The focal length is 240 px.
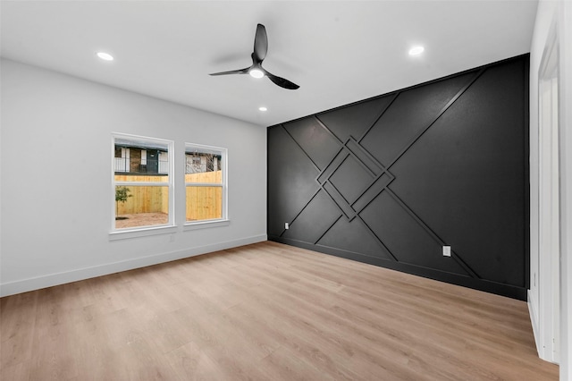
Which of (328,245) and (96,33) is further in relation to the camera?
(328,245)

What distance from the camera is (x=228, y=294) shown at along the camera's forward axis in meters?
2.78

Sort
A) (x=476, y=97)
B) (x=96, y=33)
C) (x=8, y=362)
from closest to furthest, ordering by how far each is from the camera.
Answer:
1. (x=8, y=362)
2. (x=96, y=33)
3. (x=476, y=97)

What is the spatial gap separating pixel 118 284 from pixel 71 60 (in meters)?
2.75

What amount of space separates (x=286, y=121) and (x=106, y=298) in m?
4.24

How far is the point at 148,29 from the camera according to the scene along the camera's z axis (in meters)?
2.28

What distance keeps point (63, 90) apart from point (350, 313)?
439cm

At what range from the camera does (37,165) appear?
115 inches

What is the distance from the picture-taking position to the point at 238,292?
111 inches

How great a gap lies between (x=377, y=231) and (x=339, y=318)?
6.27ft

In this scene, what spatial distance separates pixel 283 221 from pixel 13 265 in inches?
159

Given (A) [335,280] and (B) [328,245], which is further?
(B) [328,245]

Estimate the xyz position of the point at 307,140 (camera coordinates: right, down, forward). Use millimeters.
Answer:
(447, -1012, 4879)

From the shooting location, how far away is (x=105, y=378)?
154 cm

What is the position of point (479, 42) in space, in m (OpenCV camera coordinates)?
(1.96, -1.50, 2.42)

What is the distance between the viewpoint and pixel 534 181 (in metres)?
2.17

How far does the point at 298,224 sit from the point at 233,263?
1642 mm

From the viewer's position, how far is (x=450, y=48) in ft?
8.30

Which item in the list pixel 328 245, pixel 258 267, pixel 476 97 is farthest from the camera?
pixel 328 245

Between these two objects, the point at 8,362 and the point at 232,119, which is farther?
the point at 232,119

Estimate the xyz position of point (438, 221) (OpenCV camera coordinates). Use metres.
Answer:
(2.05, 0.42, 3.22)

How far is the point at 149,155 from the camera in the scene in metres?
4.02

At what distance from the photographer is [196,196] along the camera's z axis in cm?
462
